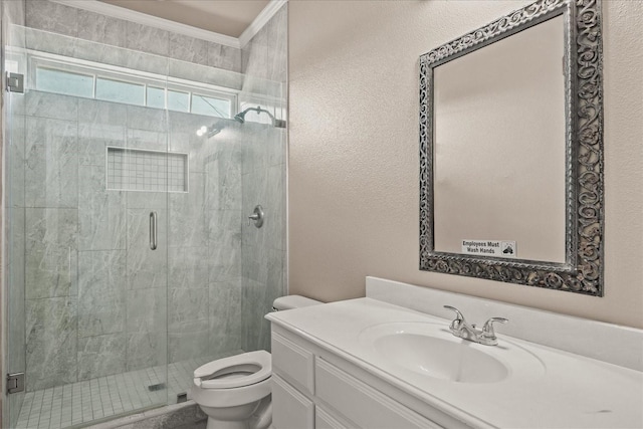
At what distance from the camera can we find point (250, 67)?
2.98m

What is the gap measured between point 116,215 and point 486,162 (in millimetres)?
2044

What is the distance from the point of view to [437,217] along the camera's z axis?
134 centimetres

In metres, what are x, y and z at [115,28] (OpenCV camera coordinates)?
(-1.51, -1.36, 2.69)

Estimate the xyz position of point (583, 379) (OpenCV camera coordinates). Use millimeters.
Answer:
(560, 352, 786)

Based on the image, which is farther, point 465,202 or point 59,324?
point 59,324

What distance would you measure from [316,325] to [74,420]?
1640 mm

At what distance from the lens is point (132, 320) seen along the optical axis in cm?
221

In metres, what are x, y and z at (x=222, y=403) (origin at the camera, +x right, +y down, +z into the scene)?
(-0.46, 0.88, 1.71)

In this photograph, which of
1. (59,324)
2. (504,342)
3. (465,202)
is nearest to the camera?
(504,342)

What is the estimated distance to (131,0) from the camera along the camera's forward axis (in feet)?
8.43

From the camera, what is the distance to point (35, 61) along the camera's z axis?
2.00m

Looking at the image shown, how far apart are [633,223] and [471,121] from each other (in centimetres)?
54

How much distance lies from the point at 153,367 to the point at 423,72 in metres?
2.18

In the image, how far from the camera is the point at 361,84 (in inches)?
67.9

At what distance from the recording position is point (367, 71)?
5.52ft

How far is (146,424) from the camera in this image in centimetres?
202

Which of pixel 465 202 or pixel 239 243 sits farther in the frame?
pixel 239 243

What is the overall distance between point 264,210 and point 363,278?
1004 mm

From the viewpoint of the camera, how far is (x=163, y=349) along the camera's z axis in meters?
2.25

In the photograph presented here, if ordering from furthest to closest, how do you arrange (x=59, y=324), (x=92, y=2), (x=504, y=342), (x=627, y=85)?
(x=92, y=2) > (x=59, y=324) > (x=504, y=342) > (x=627, y=85)

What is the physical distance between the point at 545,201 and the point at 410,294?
23.1 inches

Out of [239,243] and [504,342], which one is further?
[239,243]
